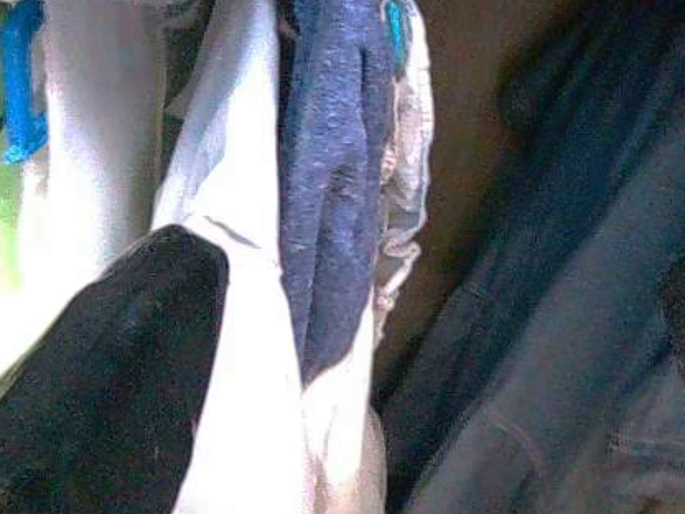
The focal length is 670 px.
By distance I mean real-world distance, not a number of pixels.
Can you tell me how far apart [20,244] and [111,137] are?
0.054 metres

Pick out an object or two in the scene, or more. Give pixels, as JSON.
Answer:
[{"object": "white shirt", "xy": [246, 442]}]

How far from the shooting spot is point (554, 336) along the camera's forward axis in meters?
0.354

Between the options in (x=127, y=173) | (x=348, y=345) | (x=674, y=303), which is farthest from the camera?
(x=127, y=173)

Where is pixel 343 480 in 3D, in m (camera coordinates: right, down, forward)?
(0.001, 0.095, 0.286)

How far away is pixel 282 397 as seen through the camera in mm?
181

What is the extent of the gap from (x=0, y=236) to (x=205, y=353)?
0.679 feet

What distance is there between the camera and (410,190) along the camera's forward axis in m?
0.231

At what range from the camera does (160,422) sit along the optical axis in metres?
0.078

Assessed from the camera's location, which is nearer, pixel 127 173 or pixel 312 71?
pixel 312 71

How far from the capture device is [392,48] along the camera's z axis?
0.183 m

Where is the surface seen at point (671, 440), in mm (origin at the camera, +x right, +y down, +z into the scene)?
(132, 74, 257)

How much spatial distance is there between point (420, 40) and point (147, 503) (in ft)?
0.503

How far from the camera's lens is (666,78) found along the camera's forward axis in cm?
32.0

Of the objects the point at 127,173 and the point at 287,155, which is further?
the point at 127,173

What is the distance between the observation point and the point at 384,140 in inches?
7.52

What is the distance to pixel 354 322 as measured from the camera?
0.225 metres

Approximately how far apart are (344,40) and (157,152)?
180mm
